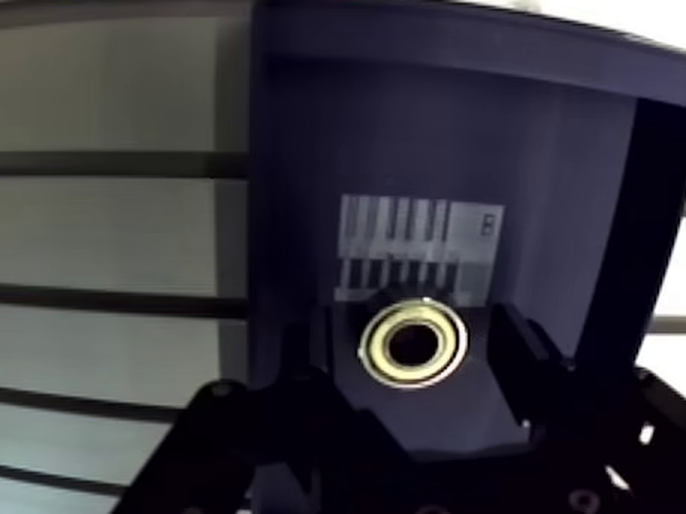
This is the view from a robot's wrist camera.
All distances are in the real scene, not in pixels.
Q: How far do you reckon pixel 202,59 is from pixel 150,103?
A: 2.1 centimetres
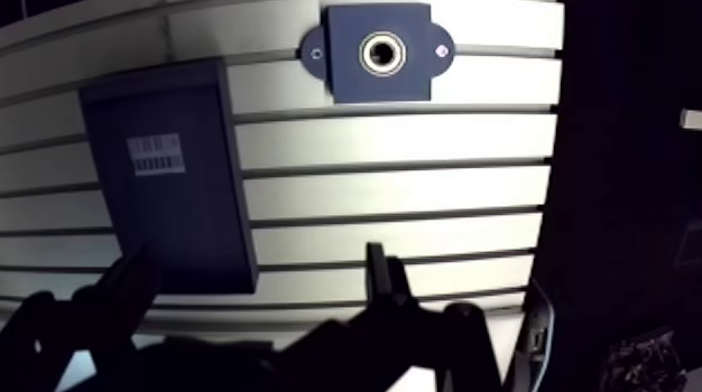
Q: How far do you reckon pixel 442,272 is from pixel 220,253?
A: 21.8 centimetres
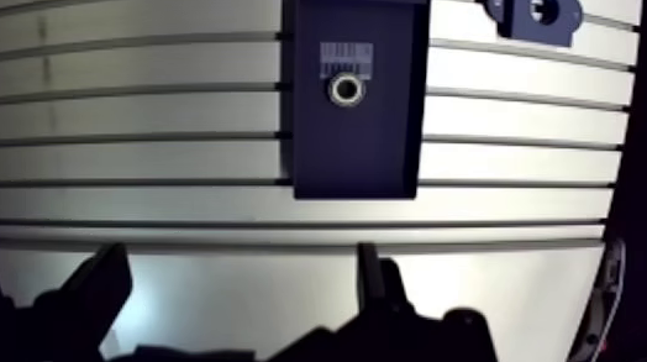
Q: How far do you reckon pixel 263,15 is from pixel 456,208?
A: 29.2 centimetres
